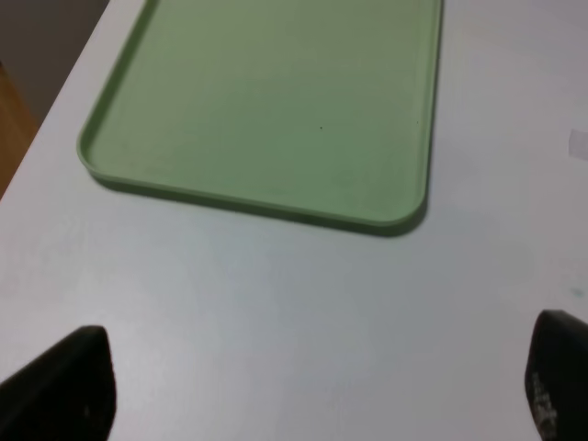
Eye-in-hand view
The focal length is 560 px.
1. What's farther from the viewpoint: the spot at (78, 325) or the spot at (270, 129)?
the spot at (270, 129)
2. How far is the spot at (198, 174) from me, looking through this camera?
about 0.43 meters
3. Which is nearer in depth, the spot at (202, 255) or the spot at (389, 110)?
the spot at (202, 255)
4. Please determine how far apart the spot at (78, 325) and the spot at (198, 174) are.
about 0.14 meters
